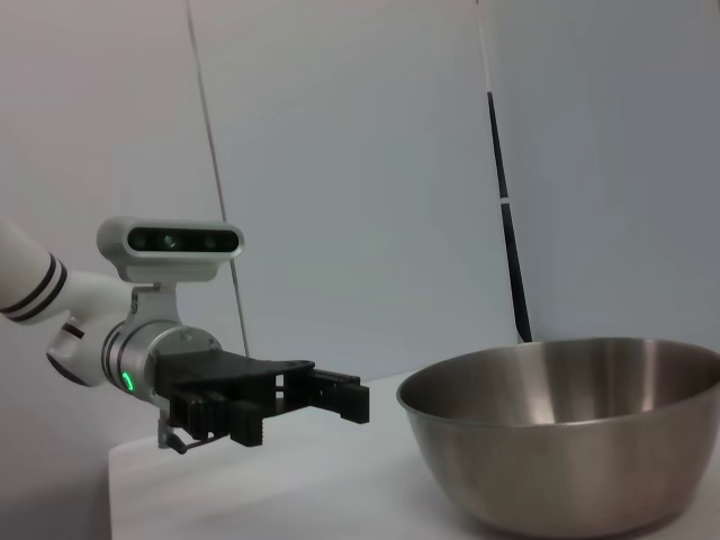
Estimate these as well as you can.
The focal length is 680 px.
Please report the distance between the lens and the spot at pixel (x=372, y=95). [metres] Number only.
=> 0.922
How far back from the lens is the spot at pixel (x=23, y=309) (metres)? Number only.
=> 0.520
The spot at pixel (x=438, y=246) closer than the spot at pixel (x=12, y=136)? Answer yes or no.
=> no
How much distance lies between the spot at pixel (x=53, y=191) and the spot at pixel (x=372, y=95), point to point (metres)? Number only.
=> 0.417
Order the spot at pixel (x=444, y=336) and the spot at pixel (x=53, y=191) by distance to the camera: which is closest?
=> spot at pixel (x=53, y=191)
Depth estimate for the spot at pixel (x=527, y=275), please. [metres] Number only.
=> 1.028
Let me check the distance from the spot at pixel (x=12, y=136) to the spot at pixel (x=23, y=309). [metres] Number only.
=> 0.322
